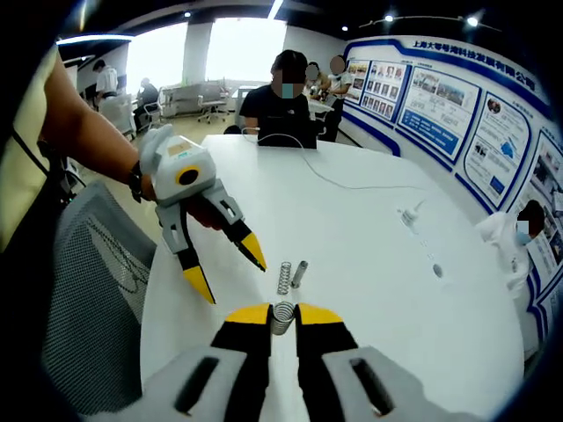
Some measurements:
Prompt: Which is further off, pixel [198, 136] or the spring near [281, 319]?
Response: pixel [198, 136]

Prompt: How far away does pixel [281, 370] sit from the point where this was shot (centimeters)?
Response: 17.3

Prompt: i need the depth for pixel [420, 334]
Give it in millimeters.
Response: 212

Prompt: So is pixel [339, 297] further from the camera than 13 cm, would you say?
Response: Yes.

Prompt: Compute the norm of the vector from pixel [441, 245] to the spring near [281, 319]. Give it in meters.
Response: 0.544

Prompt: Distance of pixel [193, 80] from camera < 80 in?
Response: No.

